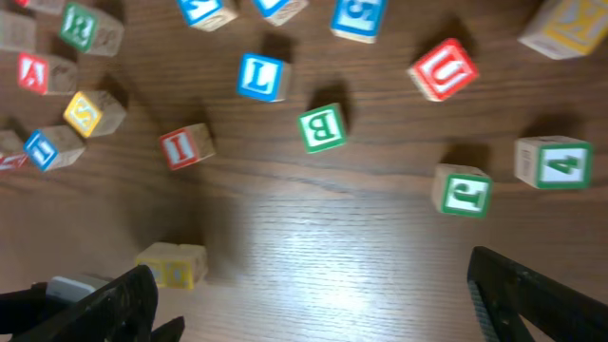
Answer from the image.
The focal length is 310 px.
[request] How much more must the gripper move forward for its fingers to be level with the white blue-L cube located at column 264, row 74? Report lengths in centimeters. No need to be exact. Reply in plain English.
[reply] In the pointing direction, the distance still to close between the jaws and the white blue-L cube located at column 264, row 74 is 16 cm.
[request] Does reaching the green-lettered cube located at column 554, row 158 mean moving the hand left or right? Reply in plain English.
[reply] Compared with the jaws, the green-lettered cube located at column 554, row 158 is off to the right.
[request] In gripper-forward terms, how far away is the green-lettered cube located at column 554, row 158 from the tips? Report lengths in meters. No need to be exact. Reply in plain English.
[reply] In the gripper's forward direction, the gap from the tips to the green-lettered cube located at column 554, row 158 measures 0.11 m.
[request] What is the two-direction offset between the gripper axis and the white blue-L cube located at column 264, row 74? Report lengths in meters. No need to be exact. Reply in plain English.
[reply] Aligning the claw with the white blue-L cube located at column 264, row 74 in the gripper's frame takes 0.03 m left and 0.04 m up.
